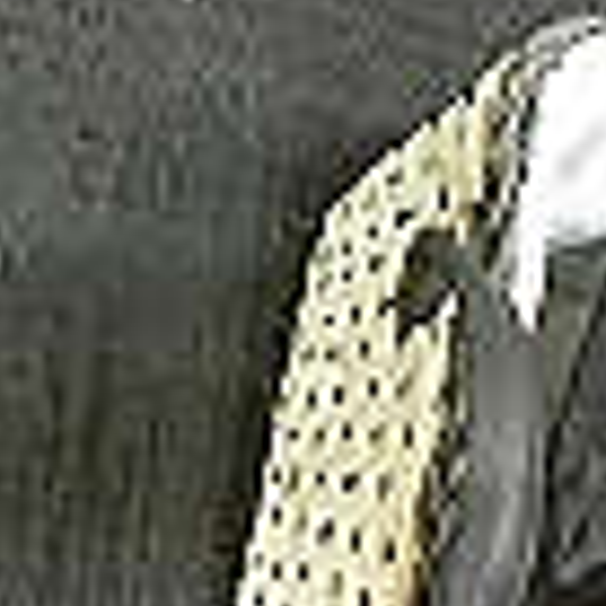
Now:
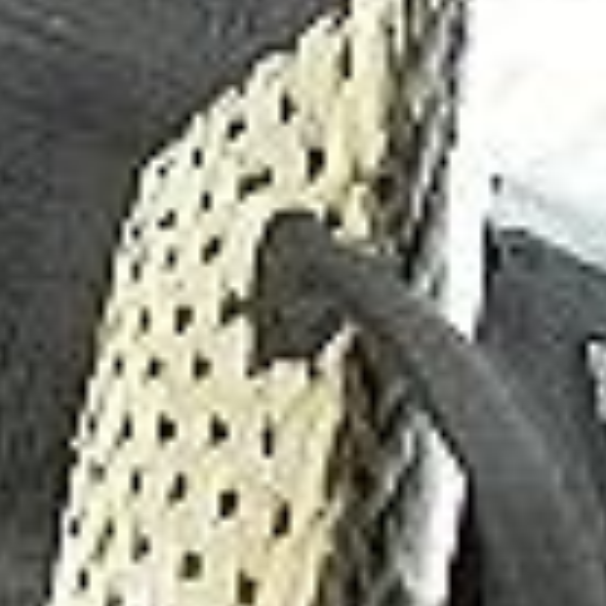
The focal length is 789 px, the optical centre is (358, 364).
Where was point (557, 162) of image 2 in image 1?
out of view
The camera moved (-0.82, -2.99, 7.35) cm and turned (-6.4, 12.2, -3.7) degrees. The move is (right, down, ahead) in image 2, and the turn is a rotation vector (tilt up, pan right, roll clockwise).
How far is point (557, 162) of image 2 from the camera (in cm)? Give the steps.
Match in image 1: out of view, so can't triangulate
Depth ~ 21.4 cm
